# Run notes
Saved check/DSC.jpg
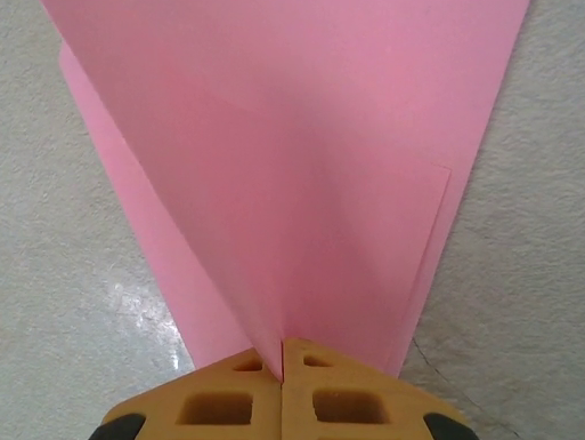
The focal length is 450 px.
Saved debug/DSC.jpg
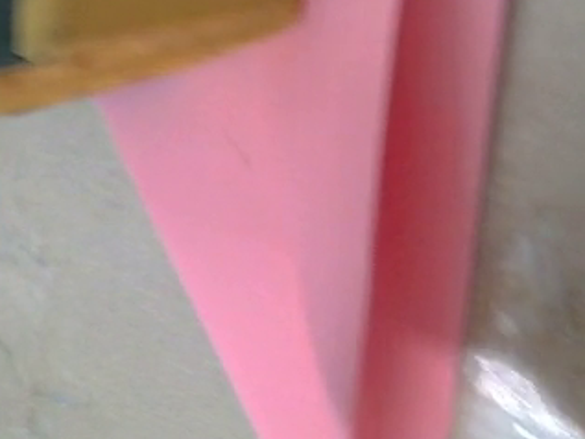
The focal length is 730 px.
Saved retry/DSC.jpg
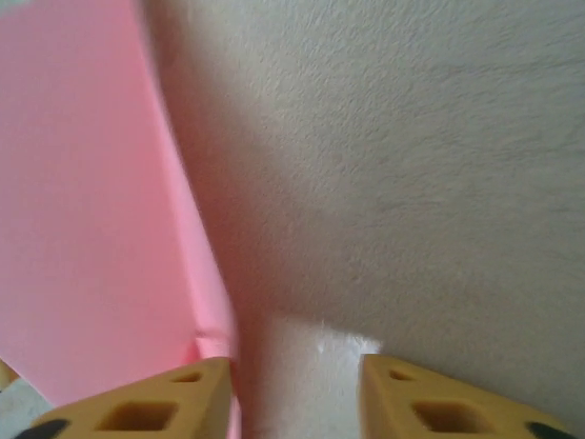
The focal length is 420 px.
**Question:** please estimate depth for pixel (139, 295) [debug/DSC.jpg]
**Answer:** Roughly 16.7 cm.

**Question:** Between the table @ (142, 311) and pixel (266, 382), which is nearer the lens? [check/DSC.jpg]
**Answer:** Pixel (266, 382).

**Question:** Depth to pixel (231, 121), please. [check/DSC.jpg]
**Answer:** Roughly 9.7 cm.

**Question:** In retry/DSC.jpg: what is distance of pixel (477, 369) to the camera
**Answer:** Roughly 7.9 cm.

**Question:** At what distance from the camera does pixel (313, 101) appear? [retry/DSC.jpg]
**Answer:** Roughly 8.8 cm.

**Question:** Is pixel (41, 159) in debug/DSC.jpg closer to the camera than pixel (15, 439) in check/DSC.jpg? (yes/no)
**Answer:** No.

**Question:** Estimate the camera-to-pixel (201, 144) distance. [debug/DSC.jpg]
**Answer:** Roughly 14.5 cm.

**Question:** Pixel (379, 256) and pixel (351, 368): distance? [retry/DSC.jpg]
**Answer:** Roughly 3.1 cm.

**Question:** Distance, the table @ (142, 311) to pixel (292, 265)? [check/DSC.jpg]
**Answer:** Roughly 3.8 cm.

